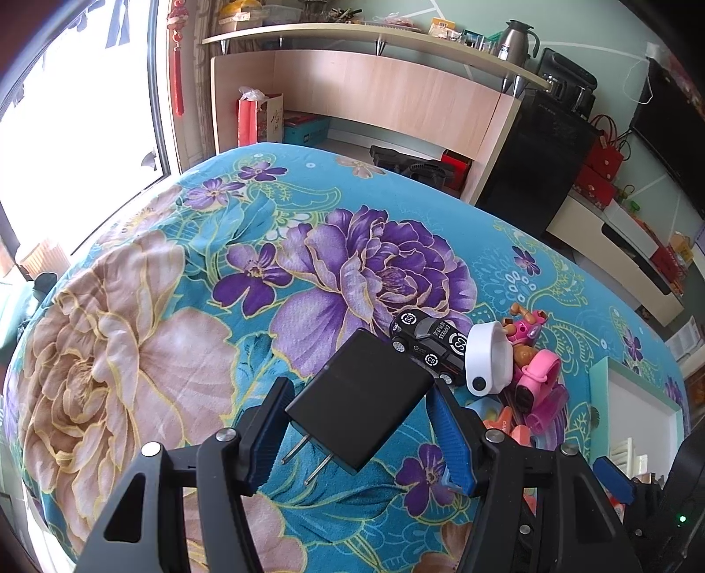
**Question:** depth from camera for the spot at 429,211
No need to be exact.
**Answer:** 317 mm.

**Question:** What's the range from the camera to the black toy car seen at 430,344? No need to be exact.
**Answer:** 185 mm.

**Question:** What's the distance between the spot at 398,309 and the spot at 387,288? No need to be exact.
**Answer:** 22 mm.

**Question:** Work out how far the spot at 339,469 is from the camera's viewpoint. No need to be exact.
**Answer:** 144 mm.

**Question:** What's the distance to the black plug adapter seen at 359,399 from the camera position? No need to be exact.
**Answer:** 100 mm.

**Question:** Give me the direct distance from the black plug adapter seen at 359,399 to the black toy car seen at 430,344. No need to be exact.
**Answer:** 99 mm.

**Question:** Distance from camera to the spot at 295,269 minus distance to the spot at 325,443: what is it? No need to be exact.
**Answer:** 134 mm.

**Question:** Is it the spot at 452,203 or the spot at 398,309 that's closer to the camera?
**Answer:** The spot at 398,309.

